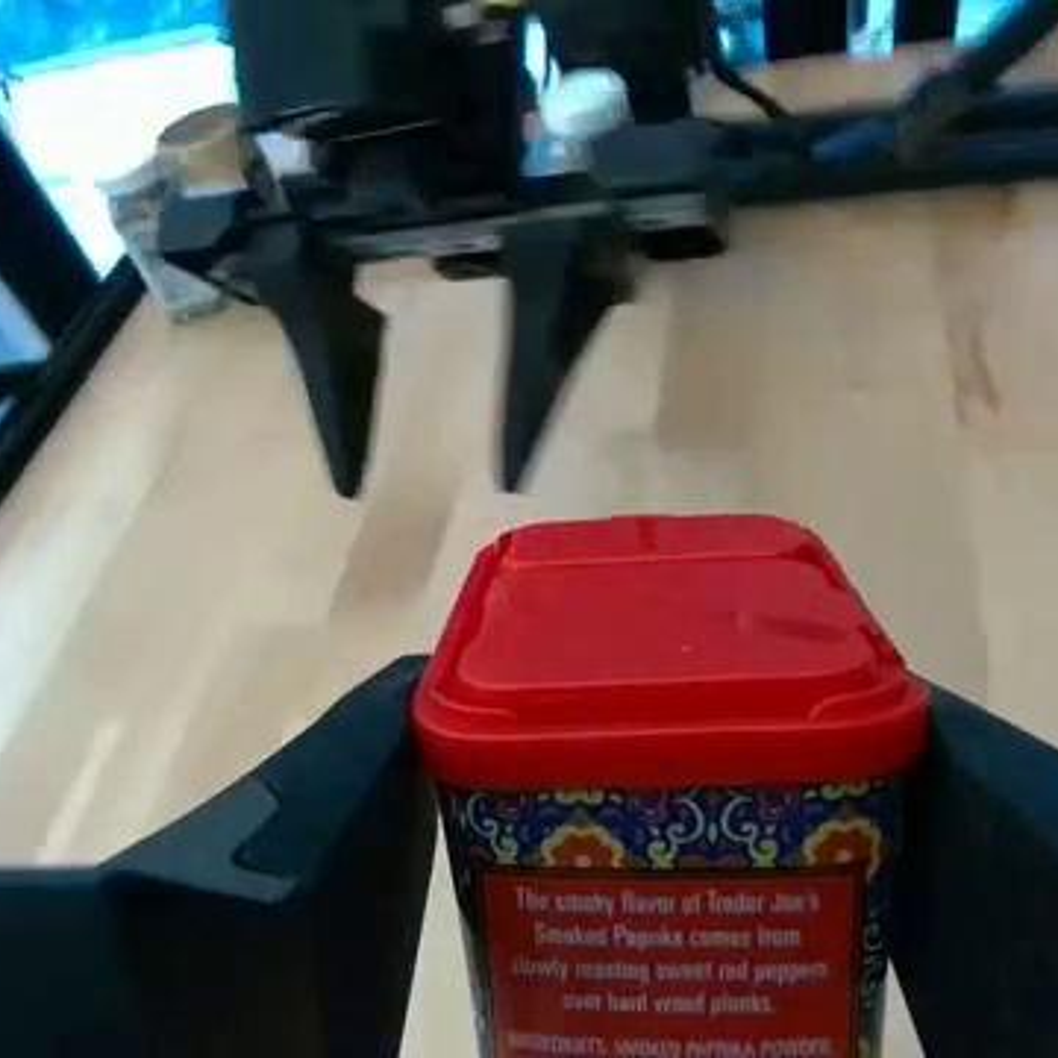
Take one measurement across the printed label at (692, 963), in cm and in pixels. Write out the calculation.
Real span ≈ 3.3 cm
Edges: (489, 963), (853, 963)
Apparent span = 853 - 489 = 364 px
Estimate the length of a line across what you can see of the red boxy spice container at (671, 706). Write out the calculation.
Real span ≈ 3.9 cm
Edges: (439, 786), (897, 786)
Apparent span = 897 - 439 = 458 px
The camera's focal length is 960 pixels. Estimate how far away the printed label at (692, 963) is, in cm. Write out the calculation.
Distance from the camera = focal length × real span / apparent span = 960 × 3.3 / 364 = 8.7 cm
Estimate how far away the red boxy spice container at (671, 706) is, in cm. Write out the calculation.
Distance from the camera = focal length × real span / apparent span = 960 × 3.9 / 458 = 8.2 cm
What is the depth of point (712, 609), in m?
0.09
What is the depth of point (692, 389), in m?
0.49
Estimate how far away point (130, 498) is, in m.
0.54
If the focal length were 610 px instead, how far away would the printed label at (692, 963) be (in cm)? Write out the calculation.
Distance from the camera = focal length × real span / apparent span = 610 × 3.3 / 364 = 5.5 cm
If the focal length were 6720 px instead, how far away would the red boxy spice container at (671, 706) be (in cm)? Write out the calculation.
Distance from the camera = focal length × real span / apparent span = 6720 × 3.9 / 458 = 57.2 cm
